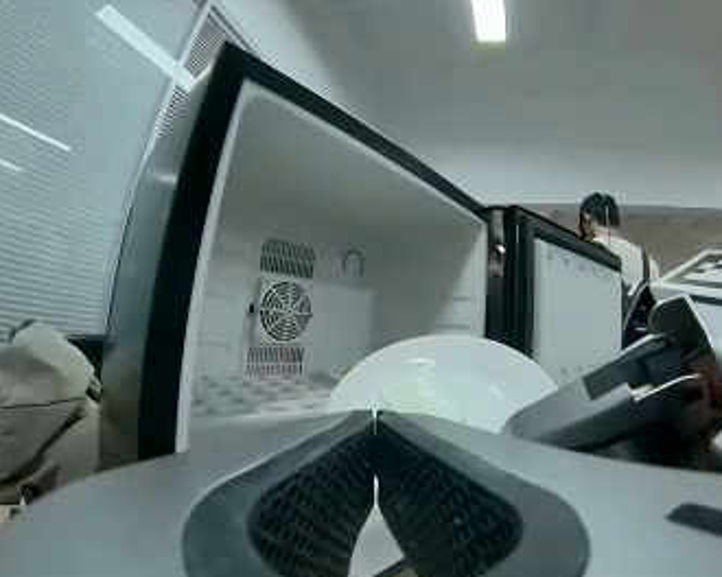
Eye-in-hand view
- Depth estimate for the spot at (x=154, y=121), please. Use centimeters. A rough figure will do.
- That's 111 cm.
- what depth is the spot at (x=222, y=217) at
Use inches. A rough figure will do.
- Depth: 15 in.
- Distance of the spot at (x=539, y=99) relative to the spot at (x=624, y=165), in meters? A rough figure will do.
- About 1.00 m.
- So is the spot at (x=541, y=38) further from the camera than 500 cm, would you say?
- no
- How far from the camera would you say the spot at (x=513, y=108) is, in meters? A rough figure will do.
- Its depth is about 2.67 m.
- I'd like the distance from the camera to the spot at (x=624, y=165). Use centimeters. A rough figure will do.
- 227 cm.
